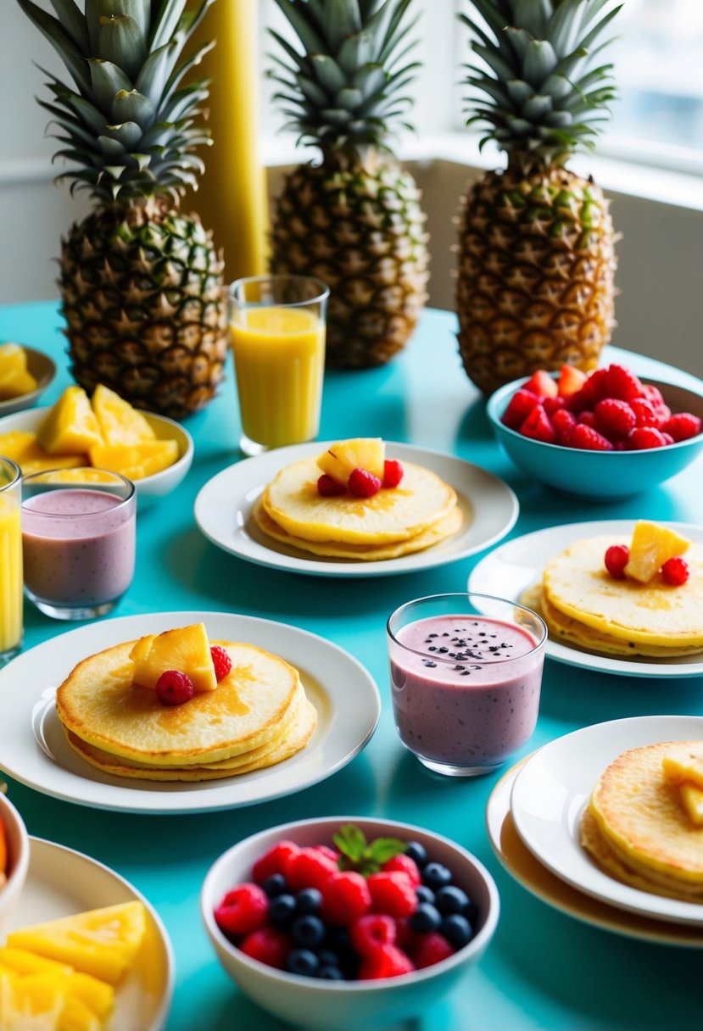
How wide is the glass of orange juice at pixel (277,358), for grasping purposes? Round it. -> around 6 centimetres
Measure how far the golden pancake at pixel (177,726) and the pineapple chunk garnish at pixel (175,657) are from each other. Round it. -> around 4 centimetres
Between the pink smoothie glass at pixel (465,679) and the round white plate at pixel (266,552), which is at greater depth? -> the round white plate
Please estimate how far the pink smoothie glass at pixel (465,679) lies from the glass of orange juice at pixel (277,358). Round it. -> around 43 centimetres
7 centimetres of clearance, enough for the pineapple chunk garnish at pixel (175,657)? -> yes
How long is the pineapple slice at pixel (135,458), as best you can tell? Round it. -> around 6 centimetres
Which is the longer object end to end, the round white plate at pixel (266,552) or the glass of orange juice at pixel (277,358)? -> the round white plate
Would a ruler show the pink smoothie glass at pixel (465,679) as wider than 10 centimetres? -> no
